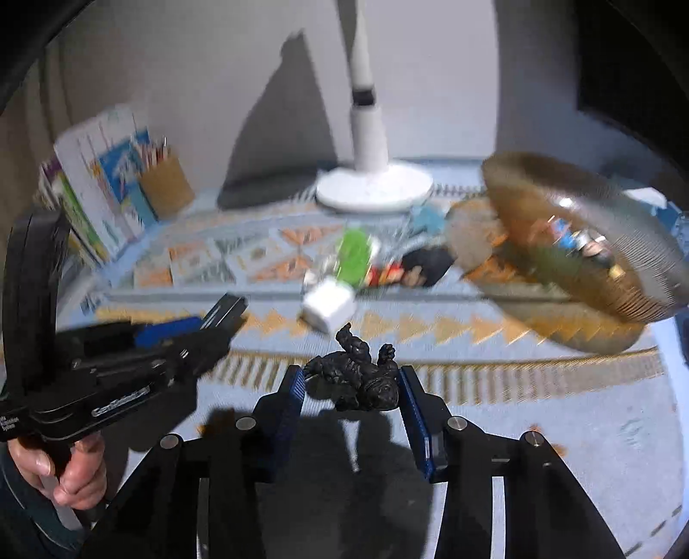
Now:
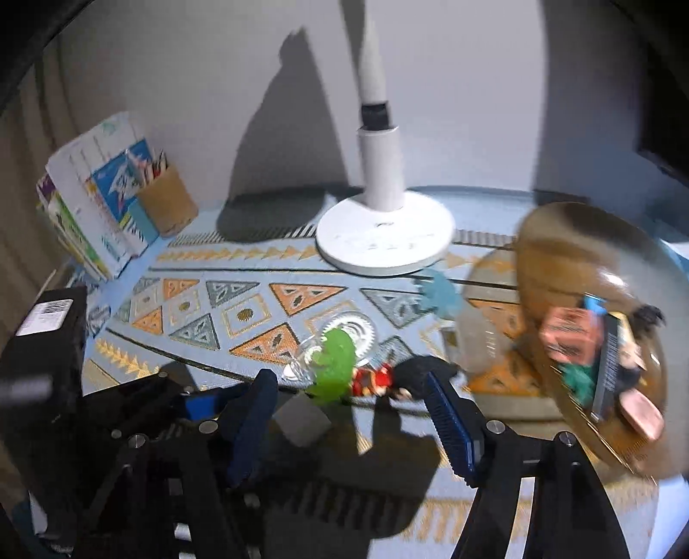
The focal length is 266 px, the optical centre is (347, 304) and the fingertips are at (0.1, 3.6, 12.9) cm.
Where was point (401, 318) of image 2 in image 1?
[397, 240]
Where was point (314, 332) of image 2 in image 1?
[326, 253]
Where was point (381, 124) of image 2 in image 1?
[369, 103]
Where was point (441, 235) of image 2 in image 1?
[424, 184]
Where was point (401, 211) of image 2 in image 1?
[387, 173]
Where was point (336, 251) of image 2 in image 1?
[337, 199]
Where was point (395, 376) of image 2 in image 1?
[404, 263]
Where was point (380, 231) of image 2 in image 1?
[371, 185]
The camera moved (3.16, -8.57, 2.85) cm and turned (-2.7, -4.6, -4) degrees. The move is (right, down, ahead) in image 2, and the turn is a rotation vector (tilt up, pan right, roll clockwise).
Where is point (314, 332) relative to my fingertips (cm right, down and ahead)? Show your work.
Same point in image 1: (326, 253)
Lens distortion: small
Corrected for the turn = (326, 253) rotated by (2.7, 4.6, 4) degrees = (351, 239)
Parallax in y = 239 - 332 = -93 px
Pixels from centre = 239 - 304 = -65 px
Depth = (focal length × move down - pixels from centre × move ahead) / parallax = (266 × (-8.57) - (-65) × 2.85) / (-93) = (-2279.62 - (-185.25)) / (-93) = -2094.37 / (-93) = 22.5 cm
Right of the camera = (x - centre x) × depth / focal length = (314 - 347) × 22.5 / 266 = -2.8 cm
Down from the camera = (y - centre y) × depth / focal length = (332 - 304) × 22.5 / 266 = 2.4 cm
Offset = (right, down, depth) - fingertips = (-2.8, 2.4, 22.5) - (0.1, 3.6, 12.9) = (-2.9, -1.2, 9.6) cm
Between the fingers? no
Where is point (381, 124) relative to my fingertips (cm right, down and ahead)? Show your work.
Same point in image 1: (369, 103)
Lens distortion: too large to triangulate
Depth ≈ 22.5 cm
Right of the camera ≈ 3.6 cm
Down from the camera ≈ -18.6 cm
Offset = (right, down, depth) - fingertips = (3.6, -18.6, 22.5) - (0.1, 3.6, 12.9) = (3.5, -22.2, 9.6) cm
Between the fingers? no
